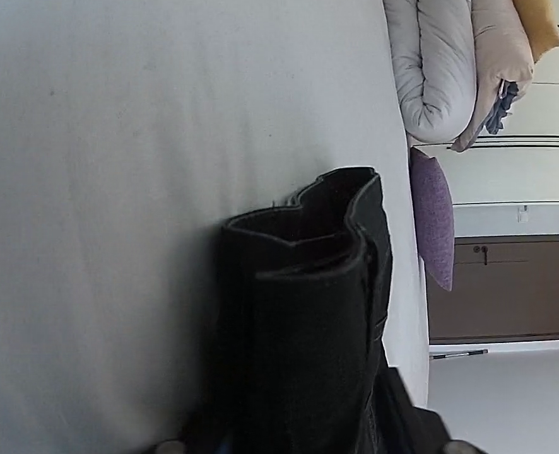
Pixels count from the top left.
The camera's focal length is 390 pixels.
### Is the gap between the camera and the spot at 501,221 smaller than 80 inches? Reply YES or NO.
NO

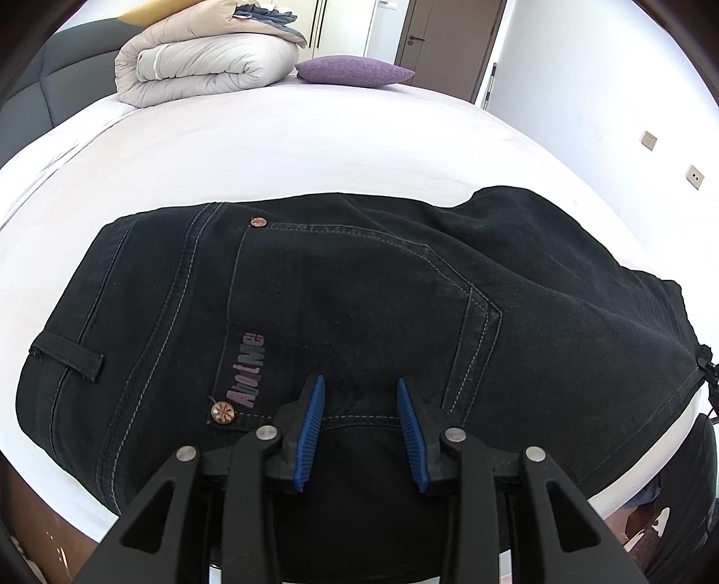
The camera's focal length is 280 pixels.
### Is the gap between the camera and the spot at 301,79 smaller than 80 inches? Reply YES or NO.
YES

